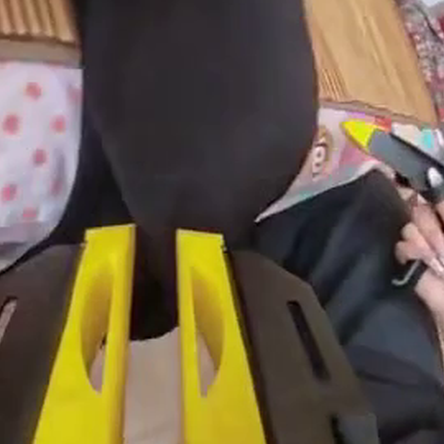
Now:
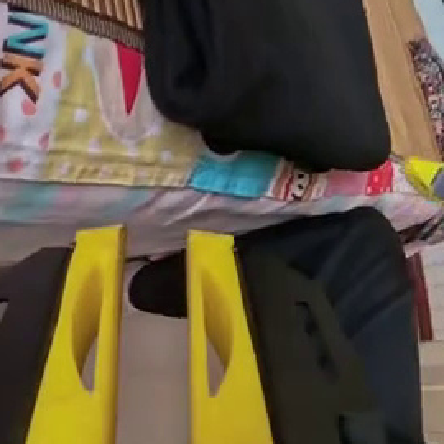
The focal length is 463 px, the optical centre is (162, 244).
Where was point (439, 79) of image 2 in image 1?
[425, 26]
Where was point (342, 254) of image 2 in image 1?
[357, 214]
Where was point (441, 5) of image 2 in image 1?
out of view
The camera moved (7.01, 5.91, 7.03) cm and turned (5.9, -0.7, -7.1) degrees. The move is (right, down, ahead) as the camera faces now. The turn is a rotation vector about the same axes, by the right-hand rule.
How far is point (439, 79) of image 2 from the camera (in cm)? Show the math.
In image 1: (425, 26)
Lens distortion: too large to triangulate
Depth by eye: about 129.1 cm
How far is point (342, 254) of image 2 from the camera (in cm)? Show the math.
In image 1: (357, 214)
Lens distortion: too large to triangulate
Depth by eye: about 75.5 cm
